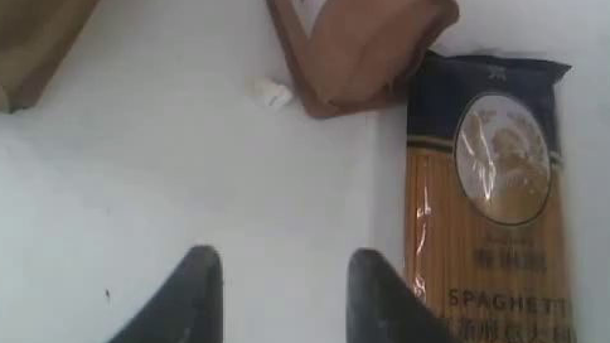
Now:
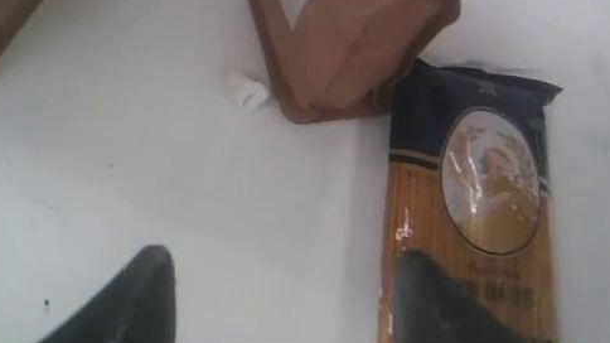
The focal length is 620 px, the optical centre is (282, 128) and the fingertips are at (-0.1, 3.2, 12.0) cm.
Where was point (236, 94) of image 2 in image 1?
[262, 98]
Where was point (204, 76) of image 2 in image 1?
[232, 83]
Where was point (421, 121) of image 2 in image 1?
[435, 109]
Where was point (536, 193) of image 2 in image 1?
[547, 166]
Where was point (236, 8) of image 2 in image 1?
[257, 17]
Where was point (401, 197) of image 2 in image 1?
[419, 179]
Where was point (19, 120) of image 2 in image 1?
[71, 136]
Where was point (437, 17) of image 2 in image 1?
[438, 20]
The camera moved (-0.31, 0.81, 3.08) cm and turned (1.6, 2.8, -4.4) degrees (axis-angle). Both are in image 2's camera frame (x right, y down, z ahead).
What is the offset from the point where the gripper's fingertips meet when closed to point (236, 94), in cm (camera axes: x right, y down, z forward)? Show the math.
Same point in image 1: (262, 98)
Lens distortion: small, but the parallax is too slight for a reliable depth
Depth by eye: about 33.4 cm
Right of the camera = (x - centre x) * depth / focal length = (236 - 282) * 33.4 / 620 = -2.5 cm
Down from the camera = (y - centre y) * depth / focal length = (94 - 128) * 33.4 / 620 = -1.8 cm
Offset = (right, down, depth) - fingertips = (-2.5, -1.8, 33.4) - (-0.1, 3.2, 12.0) = (-2.4, -5.0, 21.4) cm
Between the fingers? no
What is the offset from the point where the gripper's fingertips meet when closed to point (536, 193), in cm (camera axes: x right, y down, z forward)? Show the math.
Same point in image 1: (547, 166)
Lens distortion: small
Corrected for the turn = (547, 166) rotated by (-1.6, -2.8, 4.4) degrees = (508, 201)
Disparity in x = 508 - 536 = -28 px
Pixels from centre = 508 - 282 = 226 px
Depth = (focal length * move right - pixels from centre * move ahead) / disparity = (620 * (-0.31) - 226 * 3.08) / (-28) = (-192.2 - 696.08) / (-28) = -888.28 / (-28) = 31.7 cm
Right of the camera: about 12.8 cm
Down from the camera: about 3.3 cm
Offset = (right, down, depth) - fingertips = (12.8, 3.3, 31.7) - (-0.1, 3.2, 12.0) = (12.9, 0.1, 19.7) cm
Between the fingers? no
